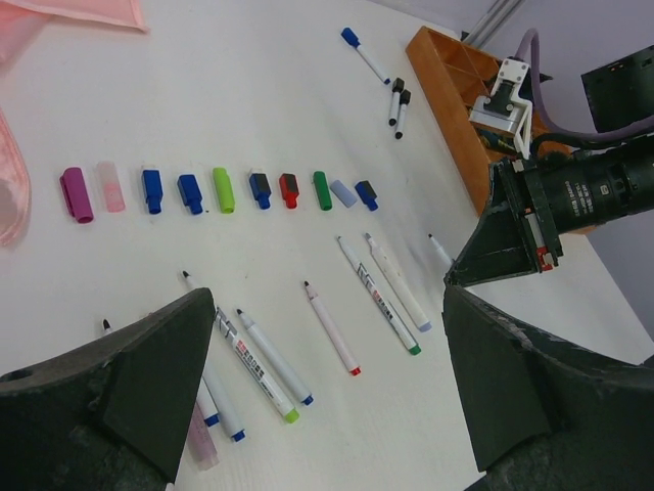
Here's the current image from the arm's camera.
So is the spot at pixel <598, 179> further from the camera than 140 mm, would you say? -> yes
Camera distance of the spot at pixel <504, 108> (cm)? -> approx. 33 cm
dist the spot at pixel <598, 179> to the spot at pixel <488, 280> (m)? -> approx. 0.12 m
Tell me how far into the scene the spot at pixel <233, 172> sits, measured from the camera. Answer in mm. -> approx. 365 mm
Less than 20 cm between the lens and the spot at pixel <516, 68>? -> no
